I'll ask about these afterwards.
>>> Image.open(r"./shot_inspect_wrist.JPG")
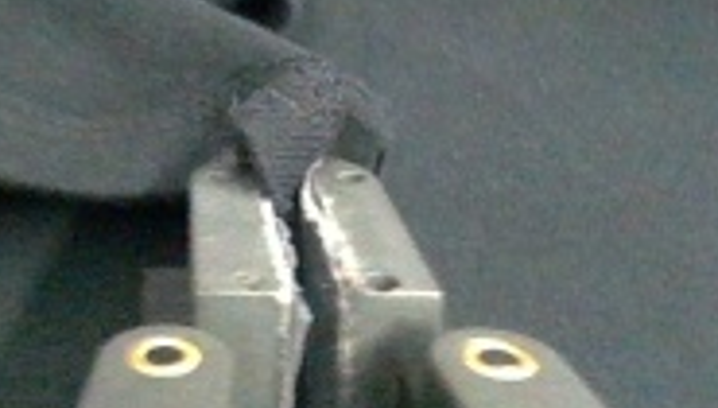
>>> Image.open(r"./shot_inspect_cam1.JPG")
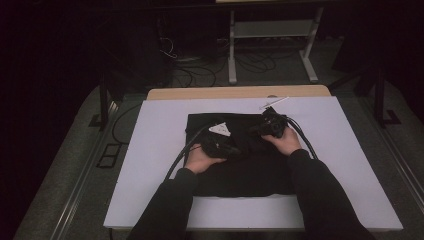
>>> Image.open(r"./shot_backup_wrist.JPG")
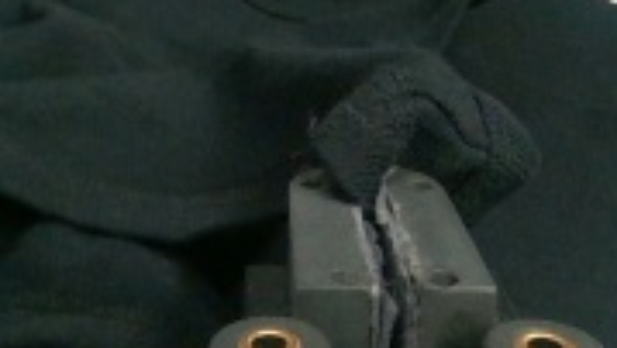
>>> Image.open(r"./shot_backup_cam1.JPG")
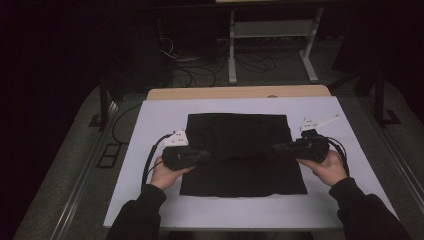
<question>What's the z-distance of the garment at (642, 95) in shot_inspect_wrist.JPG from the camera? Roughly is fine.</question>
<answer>7 in.</answer>
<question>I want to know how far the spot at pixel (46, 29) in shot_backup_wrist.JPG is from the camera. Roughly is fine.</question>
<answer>9 in.</answer>
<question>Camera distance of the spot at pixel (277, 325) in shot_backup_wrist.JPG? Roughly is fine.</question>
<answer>3 in.</answer>
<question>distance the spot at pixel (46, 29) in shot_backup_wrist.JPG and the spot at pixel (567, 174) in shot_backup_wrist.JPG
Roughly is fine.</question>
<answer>7 in.</answer>
